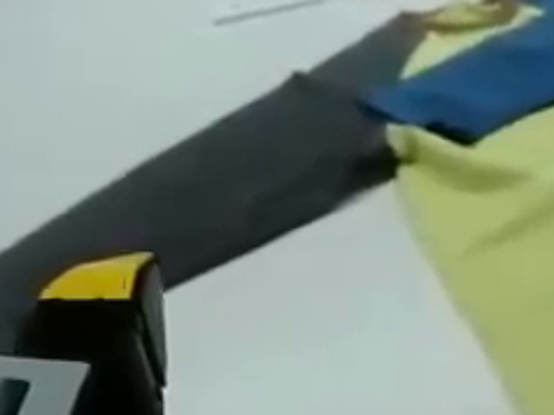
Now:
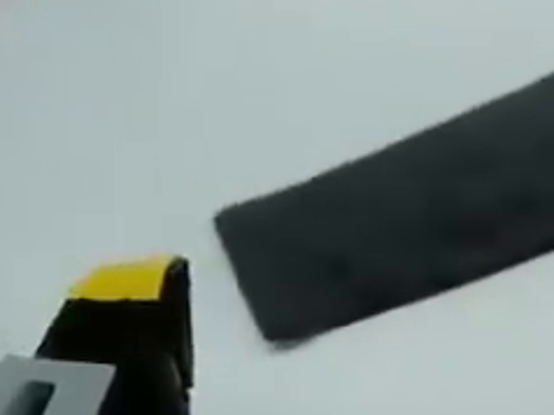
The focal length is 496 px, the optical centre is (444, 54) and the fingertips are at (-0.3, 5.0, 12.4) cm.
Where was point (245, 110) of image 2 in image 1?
out of view
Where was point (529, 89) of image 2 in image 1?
[182, 144]
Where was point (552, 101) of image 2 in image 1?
[188, 154]
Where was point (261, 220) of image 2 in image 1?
out of view
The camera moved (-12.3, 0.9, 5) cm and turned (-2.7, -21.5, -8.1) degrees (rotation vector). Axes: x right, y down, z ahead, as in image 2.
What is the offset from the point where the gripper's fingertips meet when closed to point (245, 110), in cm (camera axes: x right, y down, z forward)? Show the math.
In image 1: out of view, so can't triangulate
Estimated depth ≈ 31.3 cm
Right of the camera ≈ -13.4 cm
Down from the camera ≈ 3.8 cm
Offset = (right, down, depth) - fingertips = (-13.4, 3.8, 31.3) - (-0.3, 5.0, 12.4) = (-13.1, -1.2, 18.9) cm
If I closed now, would that point be between the fingertips? no
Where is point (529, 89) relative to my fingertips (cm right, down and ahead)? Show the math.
In image 1: (182, 144)
Lens distortion: too large to triangulate
Estimated depth ≈ 31.6 cm
Right of the camera = (x - centre x) · depth / focal length = (529 - 444) · 31.6 / 496 = 5.4 cm
Down from the camera = (y - centre y) · depth / focal length = (89 - 54) · 31.6 / 496 = 2.2 cm
Offset = (right, down, depth) - fingertips = (5.4, 2.2, 31.6) - (-0.3, 5.0, 12.4) = (5.7, -2.8, 19.2) cm
If I closed now, would that point be between the fingertips? no
